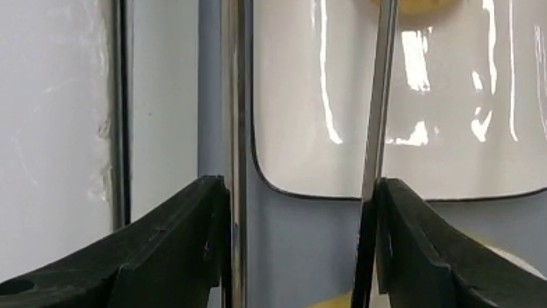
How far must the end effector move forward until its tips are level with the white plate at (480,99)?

9.9 cm.

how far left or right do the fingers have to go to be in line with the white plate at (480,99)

Right by 8.3 cm.

